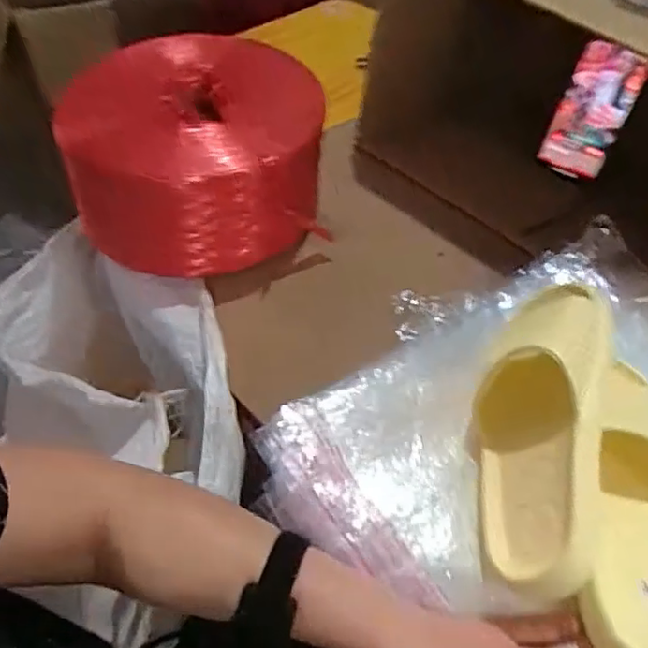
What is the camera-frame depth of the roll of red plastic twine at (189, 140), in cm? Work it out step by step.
Edges: (52, 133), (323, 133)
Real size across the view ~ 28.7 cm
Size in pixels = 323 - 52 = 271 px
Focal length ~ 630 px
Depth = focal length * real size / size in pixels = 630 * 28.7 / 271 = 66.7 cm
